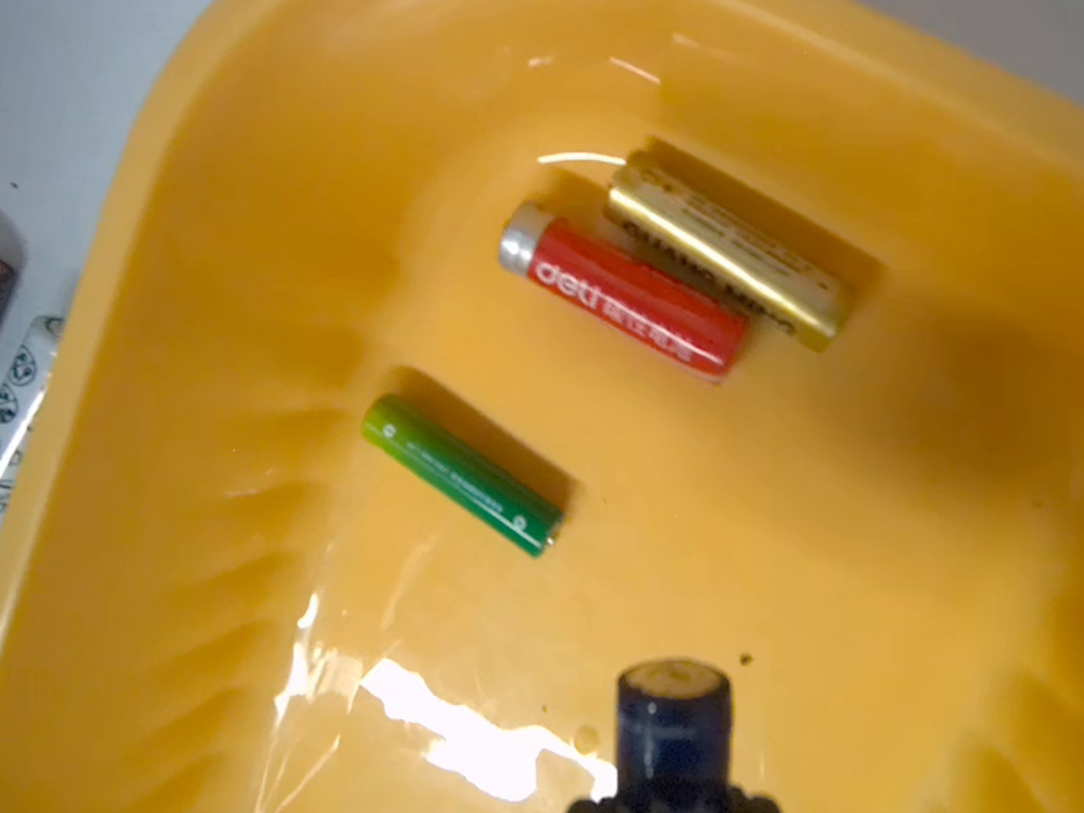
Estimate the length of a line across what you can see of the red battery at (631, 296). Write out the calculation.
Actual span ≈ 4.7 cm
Endpoints: (505, 228), (737, 353)
Apparent span = √((737 - 505)² + (353 - 228)²) = 264 px
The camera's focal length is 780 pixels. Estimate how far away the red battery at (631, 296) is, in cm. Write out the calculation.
Depth = focal length × actual span / apparent span = 780 × 4.7 / 264 = 13.9 cm
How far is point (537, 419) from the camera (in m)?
0.157
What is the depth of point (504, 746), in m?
0.165
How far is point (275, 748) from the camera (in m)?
0.172
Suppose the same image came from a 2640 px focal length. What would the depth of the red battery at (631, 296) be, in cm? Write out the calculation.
Depth = focal length × actual span / apparent span = 2640 × 4.7 / 264 = 47.0 cm
